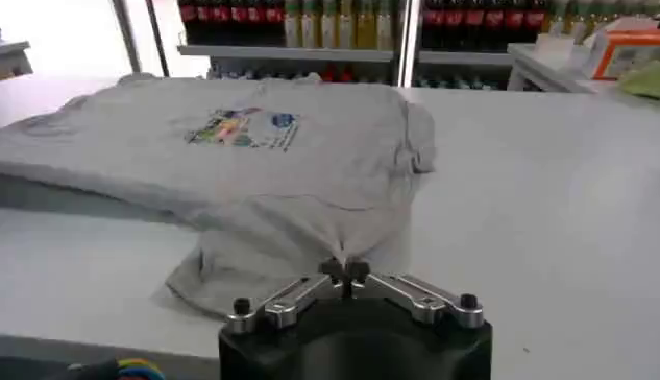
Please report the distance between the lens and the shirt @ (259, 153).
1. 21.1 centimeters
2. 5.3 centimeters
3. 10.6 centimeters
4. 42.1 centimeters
4

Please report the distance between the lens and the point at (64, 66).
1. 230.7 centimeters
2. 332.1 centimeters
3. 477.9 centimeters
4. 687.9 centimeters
1

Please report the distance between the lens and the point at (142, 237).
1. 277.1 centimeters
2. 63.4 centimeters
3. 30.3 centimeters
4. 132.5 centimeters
3

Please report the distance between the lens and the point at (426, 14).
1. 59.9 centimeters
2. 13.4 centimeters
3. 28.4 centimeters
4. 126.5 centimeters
4

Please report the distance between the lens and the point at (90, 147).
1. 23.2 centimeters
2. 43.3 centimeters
2

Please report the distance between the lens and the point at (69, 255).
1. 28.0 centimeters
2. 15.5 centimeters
1

